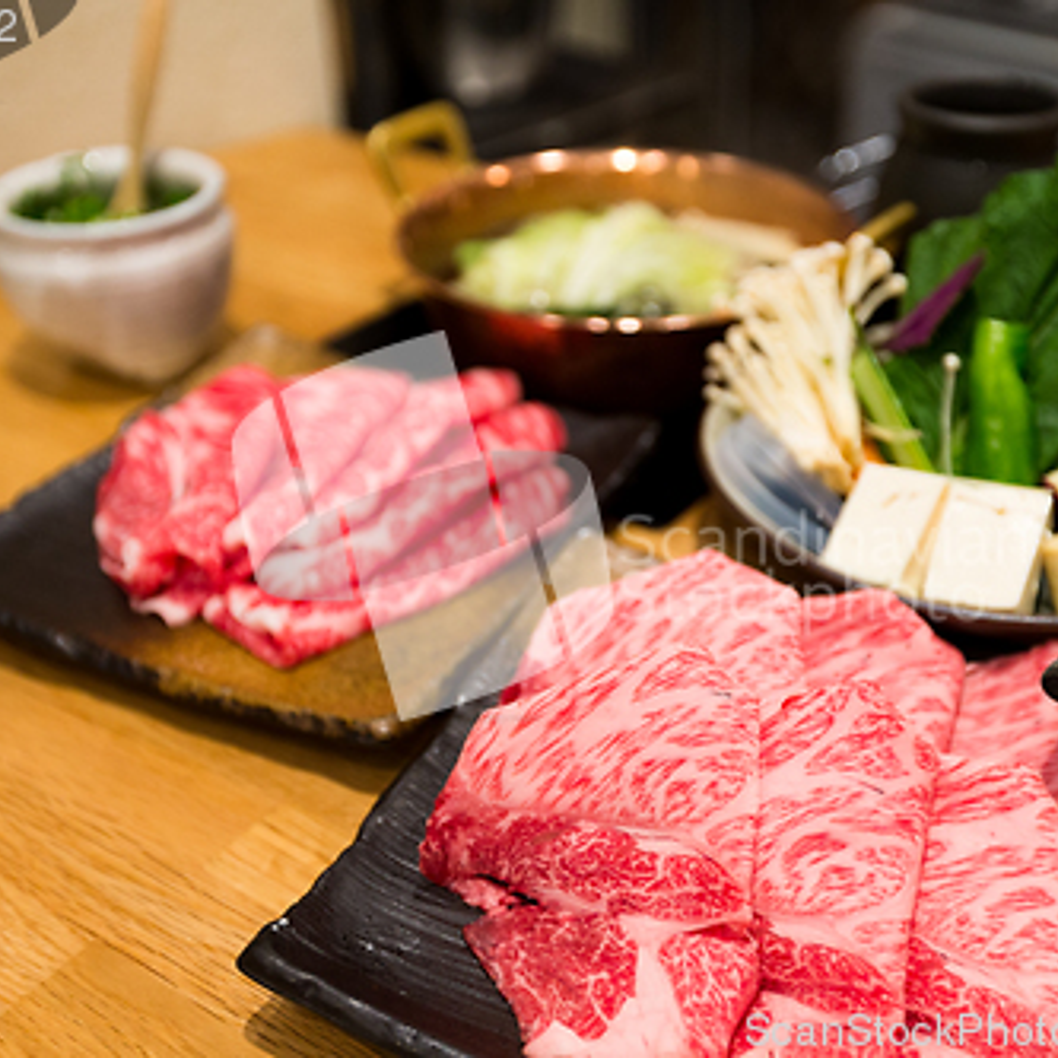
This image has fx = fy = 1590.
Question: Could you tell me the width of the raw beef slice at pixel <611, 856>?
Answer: 3.6 inches.

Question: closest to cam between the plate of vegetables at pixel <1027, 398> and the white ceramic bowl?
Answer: The plate of vegetables.

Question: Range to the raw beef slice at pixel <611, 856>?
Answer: 17.5 inches.

